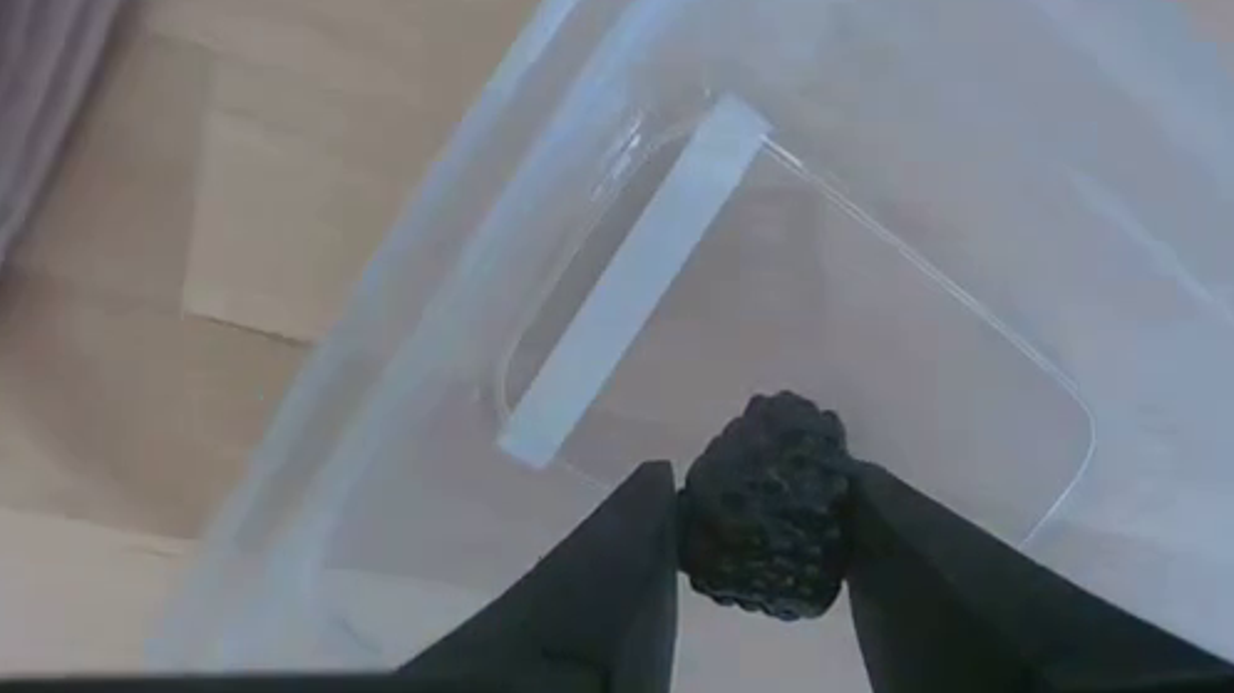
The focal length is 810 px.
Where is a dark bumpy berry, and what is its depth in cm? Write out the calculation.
Location: (770, 512)
Opposite edges: (756, 611), (777, 394)
Apparent size = sqrt((777 - 756)**2 + (611 - 394)**2) = 218 px
Physical size ~ 2.7 cm
Distance from the camera = focal length * physical size / apparent size = 810 * 2.7 / 218 = 10.0 cm
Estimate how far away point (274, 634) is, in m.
0.17
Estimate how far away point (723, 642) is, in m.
0.19
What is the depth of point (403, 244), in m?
0.15
